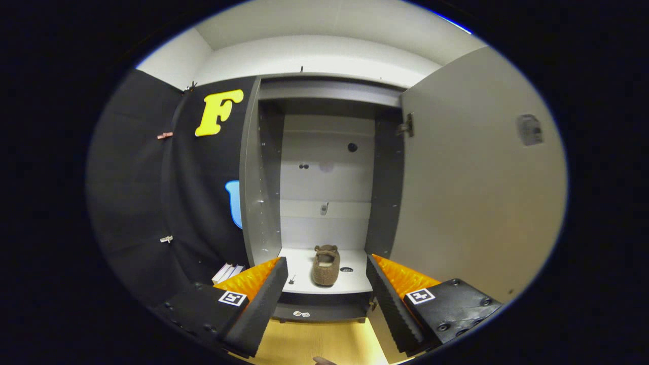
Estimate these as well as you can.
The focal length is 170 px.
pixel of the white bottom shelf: (355, 281)
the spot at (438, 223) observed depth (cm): 22.3
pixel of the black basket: Not found.
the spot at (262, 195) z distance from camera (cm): 39.8
